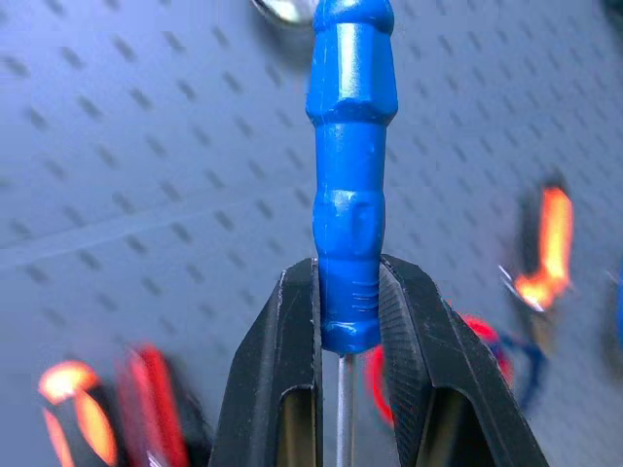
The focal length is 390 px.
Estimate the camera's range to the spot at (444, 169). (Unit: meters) The camera is 0.263 m from the spot at (444, 169).
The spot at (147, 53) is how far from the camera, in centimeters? The depth is 19.0 cm.
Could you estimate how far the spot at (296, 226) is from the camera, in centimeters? About 23.2 cm from the camera.
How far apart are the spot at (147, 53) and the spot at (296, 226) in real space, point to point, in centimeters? Estimated: 12.1 cm.
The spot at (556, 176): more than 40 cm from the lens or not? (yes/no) No.
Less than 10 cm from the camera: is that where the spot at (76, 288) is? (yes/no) No.
